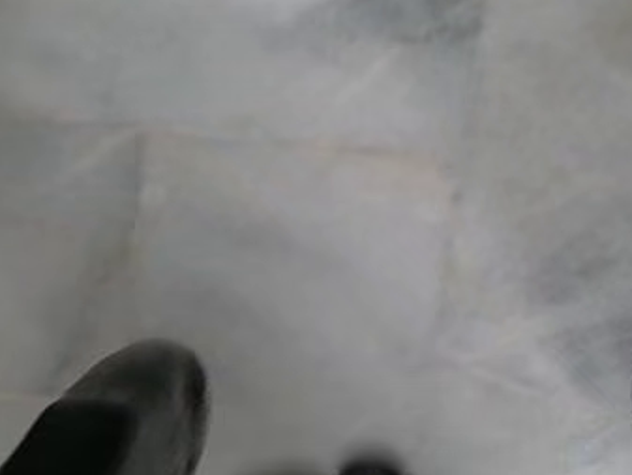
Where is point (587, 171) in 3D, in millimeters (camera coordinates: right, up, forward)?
(222, 52, 621)

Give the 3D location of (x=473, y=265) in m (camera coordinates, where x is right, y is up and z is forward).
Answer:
(0.129, -0.024, 0.619)

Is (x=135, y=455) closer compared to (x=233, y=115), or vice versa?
(x=135, y=455)

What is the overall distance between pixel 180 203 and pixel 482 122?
0.852 feet

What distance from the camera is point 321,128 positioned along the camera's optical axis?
63.9 cm

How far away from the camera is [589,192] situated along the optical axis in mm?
620

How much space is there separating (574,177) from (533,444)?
220 mm

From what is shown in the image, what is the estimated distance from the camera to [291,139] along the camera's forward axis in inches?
25.19

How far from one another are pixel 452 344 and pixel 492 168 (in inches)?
5.83

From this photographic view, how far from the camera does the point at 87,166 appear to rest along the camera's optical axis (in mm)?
653

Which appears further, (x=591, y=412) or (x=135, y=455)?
(x=591, y=412)

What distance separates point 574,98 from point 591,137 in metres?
0.035

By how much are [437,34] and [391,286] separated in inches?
8.30

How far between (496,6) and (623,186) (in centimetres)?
18.1

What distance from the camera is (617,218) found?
617 mm

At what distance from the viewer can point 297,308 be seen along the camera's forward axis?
2.051ft

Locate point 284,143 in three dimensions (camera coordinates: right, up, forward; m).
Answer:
(-0.027, 0.077, 0.640)

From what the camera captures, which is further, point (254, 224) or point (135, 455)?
point (254, 224)

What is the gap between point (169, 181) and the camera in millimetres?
645

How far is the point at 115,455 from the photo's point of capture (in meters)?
0.065

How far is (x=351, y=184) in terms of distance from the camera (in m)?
0.632
